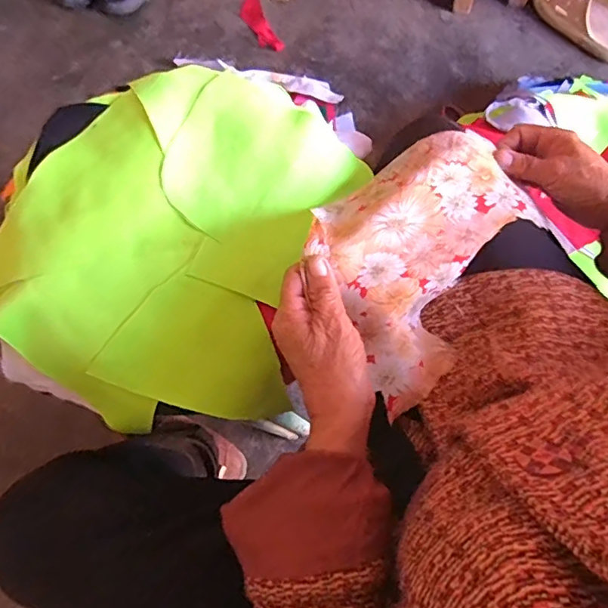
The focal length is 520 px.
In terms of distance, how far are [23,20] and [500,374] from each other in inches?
43.58

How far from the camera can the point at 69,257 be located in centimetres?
44.2

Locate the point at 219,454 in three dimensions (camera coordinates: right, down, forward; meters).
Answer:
(-0.121, 0.216, 0.752)

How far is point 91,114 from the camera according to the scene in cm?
49.5

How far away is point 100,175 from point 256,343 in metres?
0.204

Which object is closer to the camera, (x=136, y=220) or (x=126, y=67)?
(x=136, y=220)

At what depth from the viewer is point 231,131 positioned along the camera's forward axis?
0.460m

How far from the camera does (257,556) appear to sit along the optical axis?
1.056ft

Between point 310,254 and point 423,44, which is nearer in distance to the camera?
point 310,254

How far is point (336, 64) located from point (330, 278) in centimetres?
72.7

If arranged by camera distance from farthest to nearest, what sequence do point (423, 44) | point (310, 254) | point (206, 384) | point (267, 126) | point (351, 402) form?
point (423, 44)
point (267, 126)
point (206, 384)
point (310, 254)
point (351, 402)

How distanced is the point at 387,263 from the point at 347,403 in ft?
0.388

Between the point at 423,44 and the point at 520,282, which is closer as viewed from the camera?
the point at 520,282

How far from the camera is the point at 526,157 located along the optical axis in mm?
450

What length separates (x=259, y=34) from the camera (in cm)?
98.3

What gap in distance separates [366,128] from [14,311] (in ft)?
2.259

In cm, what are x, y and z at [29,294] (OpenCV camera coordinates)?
(-22.4, -0.7, 43.5)

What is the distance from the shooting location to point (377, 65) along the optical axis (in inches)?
37.50

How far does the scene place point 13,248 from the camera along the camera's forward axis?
456 millimetres

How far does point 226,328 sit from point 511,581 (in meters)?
0.281

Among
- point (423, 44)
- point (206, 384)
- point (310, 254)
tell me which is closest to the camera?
point (310, 254)

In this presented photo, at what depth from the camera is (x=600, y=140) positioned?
768mm

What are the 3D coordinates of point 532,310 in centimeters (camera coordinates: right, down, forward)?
(17.9, 0.5, 39.7)
